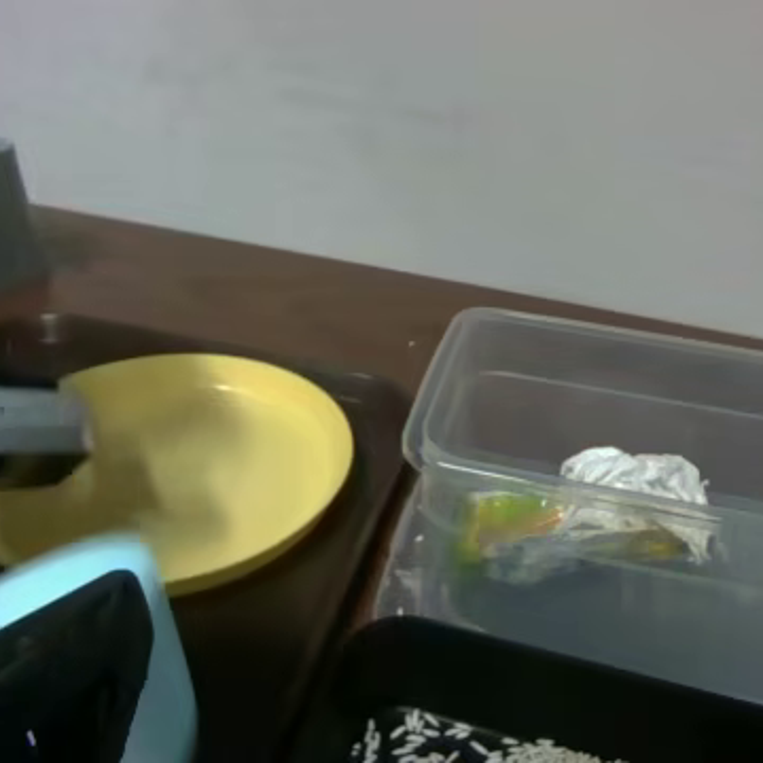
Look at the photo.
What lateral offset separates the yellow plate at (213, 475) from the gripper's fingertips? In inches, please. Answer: 5 inches to the left
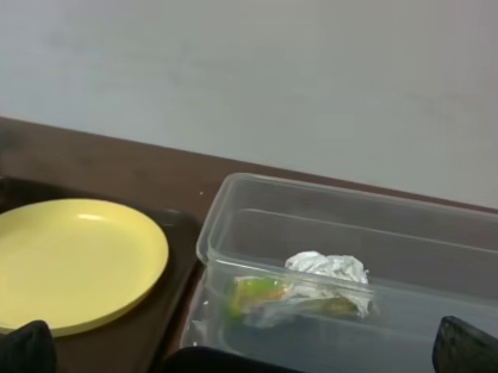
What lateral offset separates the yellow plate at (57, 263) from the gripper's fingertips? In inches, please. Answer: 7 inches to the left
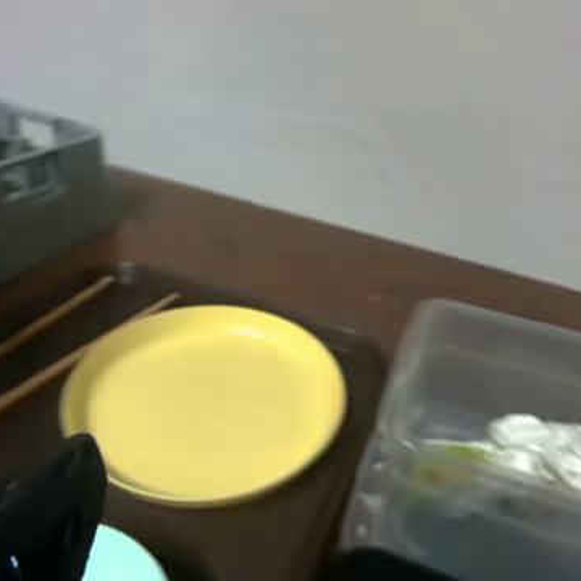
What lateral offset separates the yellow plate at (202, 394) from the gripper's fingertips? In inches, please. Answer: 4 inches to the left
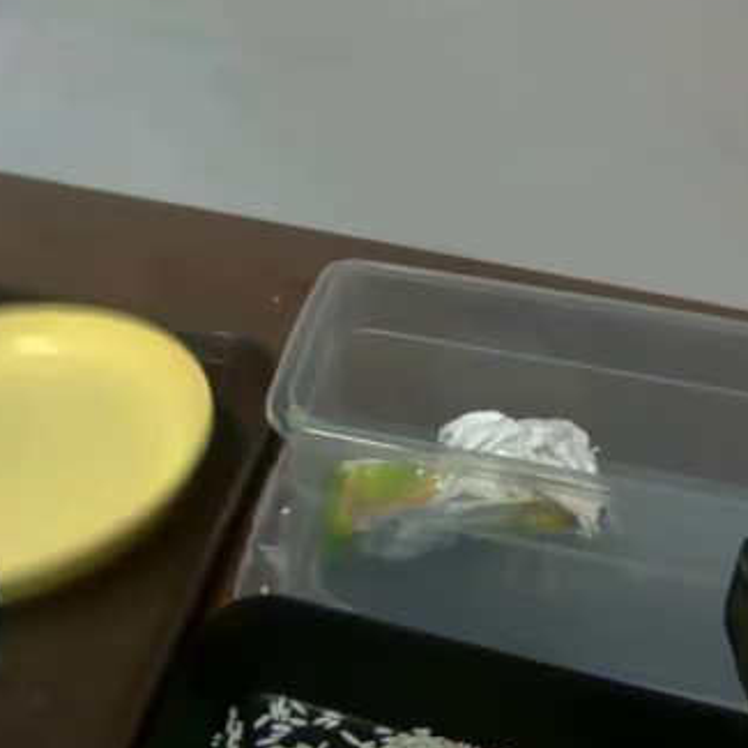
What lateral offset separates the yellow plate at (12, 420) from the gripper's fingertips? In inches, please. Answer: 7 inches to the left
